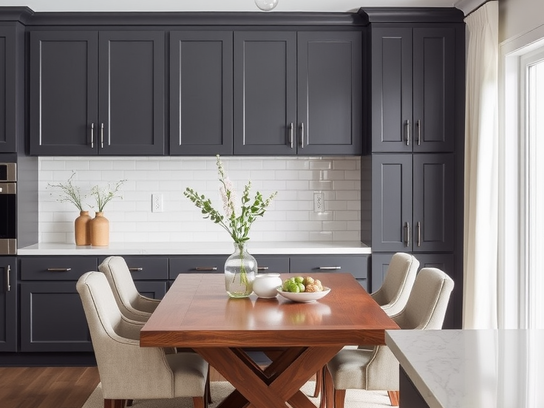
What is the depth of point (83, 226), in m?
5.617
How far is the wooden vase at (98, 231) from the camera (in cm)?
555.9
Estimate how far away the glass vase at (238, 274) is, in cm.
374.2
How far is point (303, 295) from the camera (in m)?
3.600
